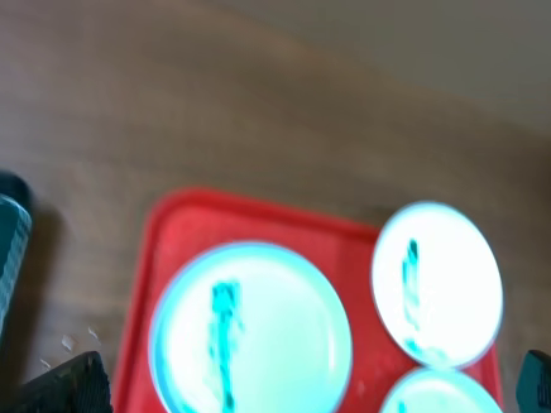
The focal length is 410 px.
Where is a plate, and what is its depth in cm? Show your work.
Location: (250, 358)
Endpoints: (149, 347), (350, 347)
Span in the image = 350 - 149 = 201 px
Actual span ≈ 18.6 cm
Distance = focal length × actual span / span in the image = 410 × 18.6 / 201 = 37.9 cm
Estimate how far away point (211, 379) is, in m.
0.356
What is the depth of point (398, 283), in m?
0.461
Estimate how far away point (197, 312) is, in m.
0.369
